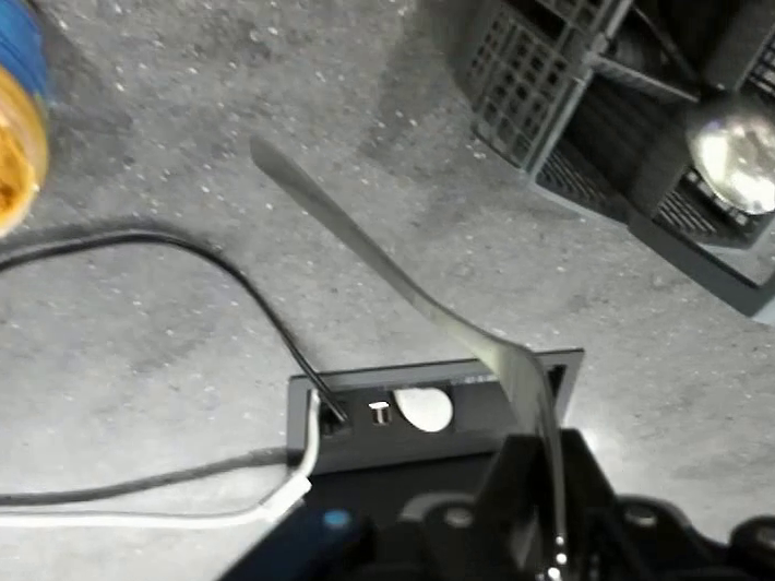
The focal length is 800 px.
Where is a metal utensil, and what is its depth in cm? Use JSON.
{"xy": [739, 154], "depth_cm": 35.3}
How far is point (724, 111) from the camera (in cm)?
35.4
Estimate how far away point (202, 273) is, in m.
0.476
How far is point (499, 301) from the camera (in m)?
0.556
